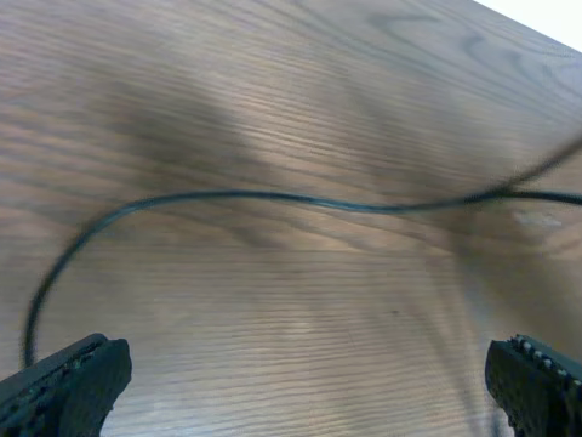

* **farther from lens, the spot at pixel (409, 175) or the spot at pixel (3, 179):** The spot at pixel (409, 175)
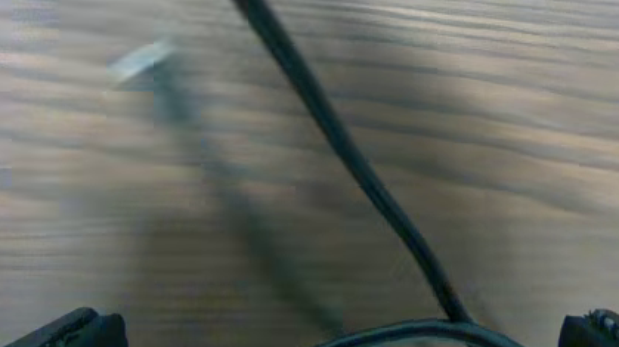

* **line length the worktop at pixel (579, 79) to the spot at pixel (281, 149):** 13 cm
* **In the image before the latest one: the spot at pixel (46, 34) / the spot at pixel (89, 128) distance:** 7 cm
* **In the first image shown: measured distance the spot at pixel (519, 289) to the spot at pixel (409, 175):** 16 cm
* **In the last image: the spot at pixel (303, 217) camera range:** 17 cm
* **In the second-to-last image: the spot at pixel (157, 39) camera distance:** 29 cm
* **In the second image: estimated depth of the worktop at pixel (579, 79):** 19 cm
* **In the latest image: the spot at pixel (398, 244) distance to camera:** 16 cm
